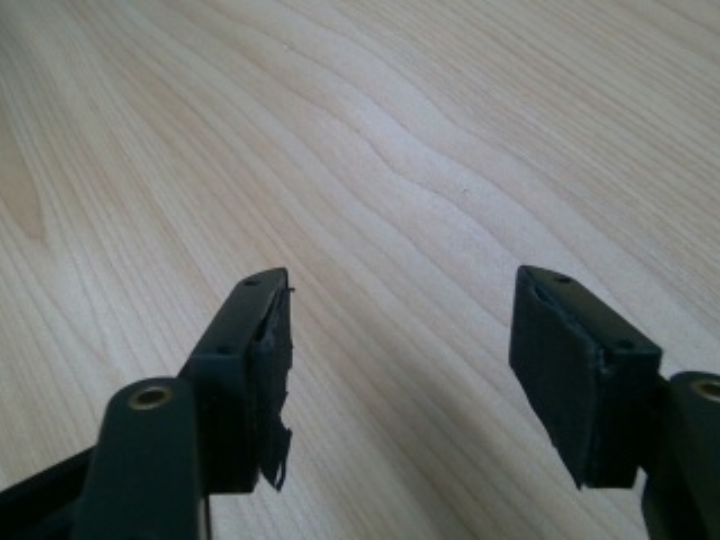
**Looking at this photo, is the point at (273, 246) farther from the camera than the point at (318, 415)? Answer in JSON.**
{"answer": true}

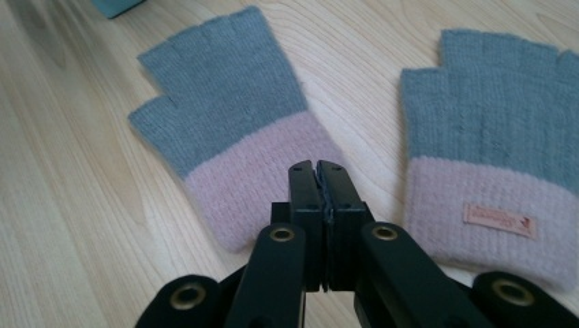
**Looking at this photo, is the point at (190, 295) farther from the camera than the point at (122, 197)? Answer in JSON.**
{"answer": false}

